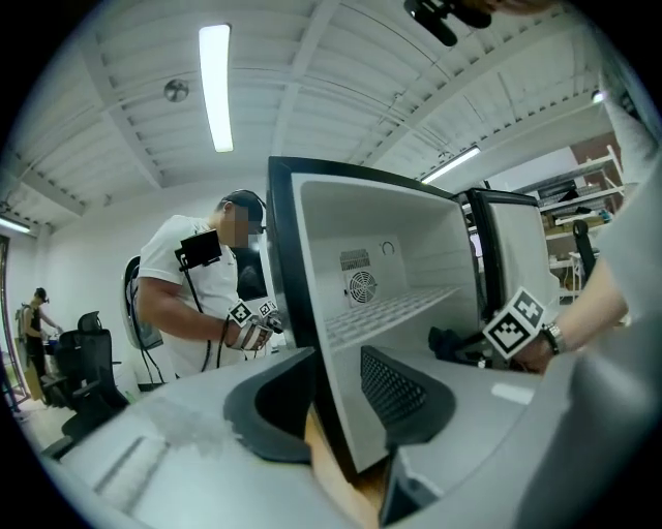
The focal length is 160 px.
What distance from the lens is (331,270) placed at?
37.5 cm

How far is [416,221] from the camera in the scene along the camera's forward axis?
1.254 feet

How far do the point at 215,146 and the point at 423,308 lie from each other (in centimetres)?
201.1

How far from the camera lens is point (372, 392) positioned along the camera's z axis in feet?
0.310

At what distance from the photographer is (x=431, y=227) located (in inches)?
14.46

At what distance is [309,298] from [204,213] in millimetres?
2512

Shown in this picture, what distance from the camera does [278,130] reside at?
1.343 meters

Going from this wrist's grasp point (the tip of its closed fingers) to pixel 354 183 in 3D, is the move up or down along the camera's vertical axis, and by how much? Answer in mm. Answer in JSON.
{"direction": "up", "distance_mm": 155}

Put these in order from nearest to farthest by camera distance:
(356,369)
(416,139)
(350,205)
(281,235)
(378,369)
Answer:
(378,369)
(281,235)
(350,205)
(356,369)
(416,139)

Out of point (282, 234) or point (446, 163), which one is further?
point (446, 163)

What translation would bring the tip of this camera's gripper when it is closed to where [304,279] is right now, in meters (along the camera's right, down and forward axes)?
(-0.036, -0.044, 0.025)

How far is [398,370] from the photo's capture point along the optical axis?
73 millimetres

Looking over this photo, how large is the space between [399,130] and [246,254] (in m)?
2.542

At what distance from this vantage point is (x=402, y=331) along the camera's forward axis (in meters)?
0.445

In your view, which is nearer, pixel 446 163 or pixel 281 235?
pixel 281 235

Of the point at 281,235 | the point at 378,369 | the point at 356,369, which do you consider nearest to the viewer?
the point at 378,369

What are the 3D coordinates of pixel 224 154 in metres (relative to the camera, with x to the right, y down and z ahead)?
(-1.482, -1.526, 1.545)

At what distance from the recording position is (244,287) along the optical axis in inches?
58.77

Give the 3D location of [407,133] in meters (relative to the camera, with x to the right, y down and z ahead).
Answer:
(0.953, -1.818, 1.605)

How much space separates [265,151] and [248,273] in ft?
5.470

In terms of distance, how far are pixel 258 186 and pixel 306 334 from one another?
2.591m

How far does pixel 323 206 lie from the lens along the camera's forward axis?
0.681 ft

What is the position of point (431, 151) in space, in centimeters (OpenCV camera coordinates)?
(167.4, -205.7, 209.7)

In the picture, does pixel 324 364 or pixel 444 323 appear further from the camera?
pixel 444 323

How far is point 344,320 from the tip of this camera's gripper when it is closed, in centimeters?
19.3

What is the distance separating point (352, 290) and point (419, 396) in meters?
0.325

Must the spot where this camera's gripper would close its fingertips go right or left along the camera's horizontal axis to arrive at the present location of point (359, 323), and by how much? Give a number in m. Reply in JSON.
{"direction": "right", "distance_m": 0.032}
